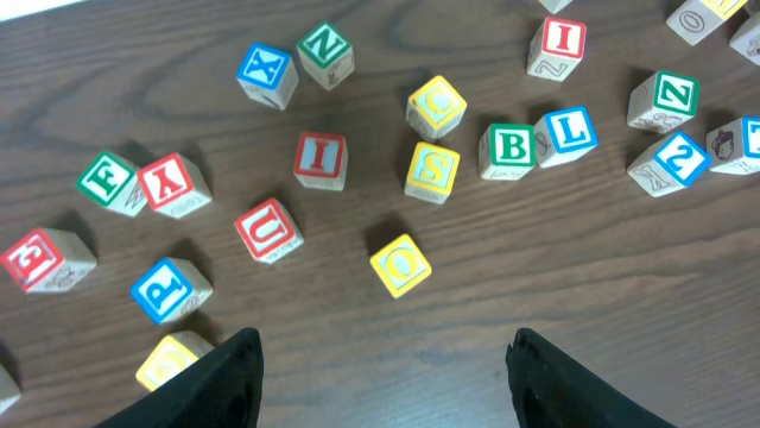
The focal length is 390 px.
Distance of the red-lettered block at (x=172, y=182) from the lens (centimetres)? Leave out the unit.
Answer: 25.0
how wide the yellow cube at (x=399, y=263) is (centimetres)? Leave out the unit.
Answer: 3.0
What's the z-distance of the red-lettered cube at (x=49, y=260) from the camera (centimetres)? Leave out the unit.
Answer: 23.9
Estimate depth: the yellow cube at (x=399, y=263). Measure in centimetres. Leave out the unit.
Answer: 24.1
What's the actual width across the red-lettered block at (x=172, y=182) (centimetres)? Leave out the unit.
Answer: 3.5
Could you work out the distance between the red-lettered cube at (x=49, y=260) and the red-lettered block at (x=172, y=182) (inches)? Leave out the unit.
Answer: 3.5
